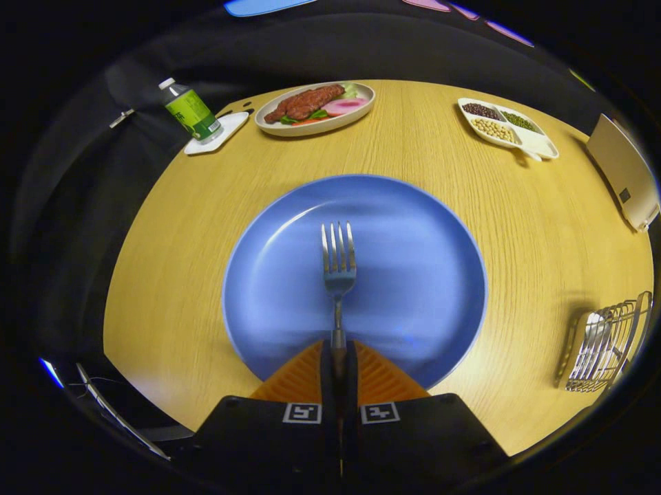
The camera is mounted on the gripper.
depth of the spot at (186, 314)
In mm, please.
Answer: roughly 210 millimetres
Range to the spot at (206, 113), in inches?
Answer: roughly 12.1 inches
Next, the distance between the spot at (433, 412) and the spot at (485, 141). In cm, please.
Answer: roughly 33.5 centimetres
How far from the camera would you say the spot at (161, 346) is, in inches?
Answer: roughly 7.9 inches
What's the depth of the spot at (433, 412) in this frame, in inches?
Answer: roughly 2.0 inches
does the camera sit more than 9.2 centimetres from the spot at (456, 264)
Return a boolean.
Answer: true
